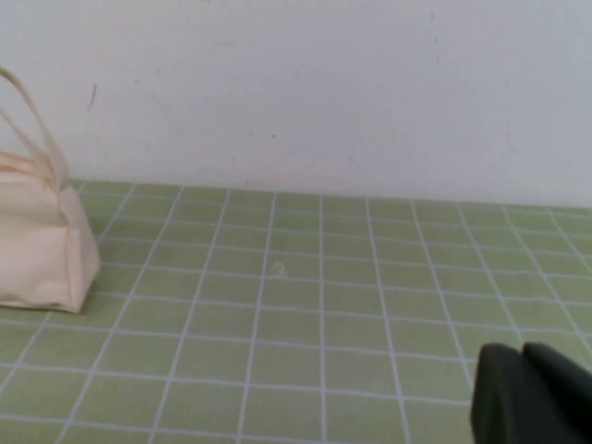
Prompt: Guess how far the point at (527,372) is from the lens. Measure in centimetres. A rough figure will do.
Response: 10

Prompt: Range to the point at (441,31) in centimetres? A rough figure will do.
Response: 50

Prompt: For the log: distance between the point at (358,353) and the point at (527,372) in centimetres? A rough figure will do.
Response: 27

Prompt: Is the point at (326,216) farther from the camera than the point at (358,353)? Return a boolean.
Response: true

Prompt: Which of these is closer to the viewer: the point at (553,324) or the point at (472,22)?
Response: point at (553,324)

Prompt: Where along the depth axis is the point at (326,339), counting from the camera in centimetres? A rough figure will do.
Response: 38

